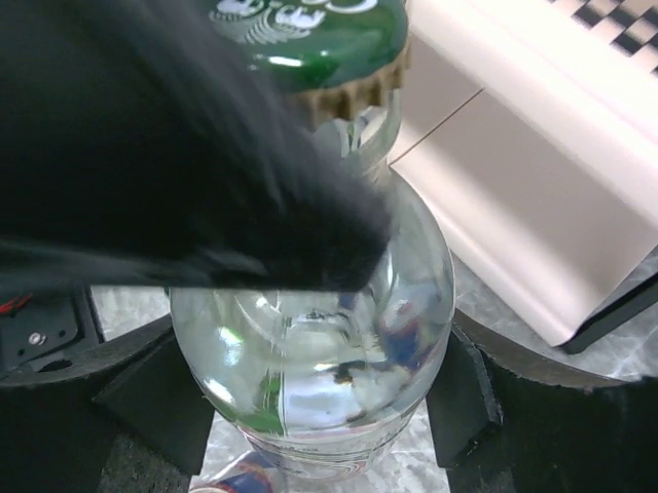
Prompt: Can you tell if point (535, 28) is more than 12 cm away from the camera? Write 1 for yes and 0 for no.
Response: 1

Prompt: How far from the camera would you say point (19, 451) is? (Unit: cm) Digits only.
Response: 5.3

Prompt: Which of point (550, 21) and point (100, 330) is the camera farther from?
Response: point (100, 330)

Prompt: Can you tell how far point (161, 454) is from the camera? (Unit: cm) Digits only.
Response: 8.6

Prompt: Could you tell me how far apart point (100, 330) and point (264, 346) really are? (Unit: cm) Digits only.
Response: 39.4

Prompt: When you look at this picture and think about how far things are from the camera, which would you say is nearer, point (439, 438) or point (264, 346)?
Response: point (264, 346)

